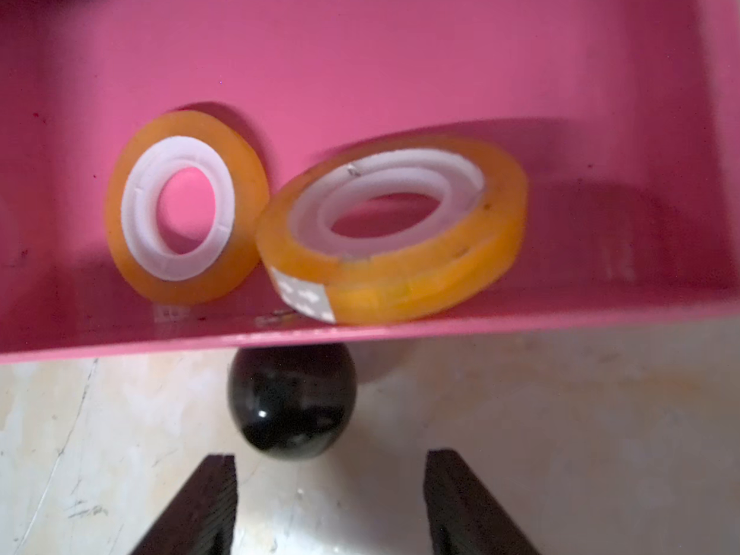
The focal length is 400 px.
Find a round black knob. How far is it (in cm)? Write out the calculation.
Pixel: (292, 406)
Edges: (229, 406), (355, 399)
Size in the image = sqrt((355 - 229)^2 + (406 - 399)^2) = 126 px
Real size: about 2.8 cm
Depth = focal length * real size / size in the image = 400 * 2.8 / 126 = 8.9 cm
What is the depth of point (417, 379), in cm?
11.1
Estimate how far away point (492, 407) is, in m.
0.104
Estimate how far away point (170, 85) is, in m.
0.127
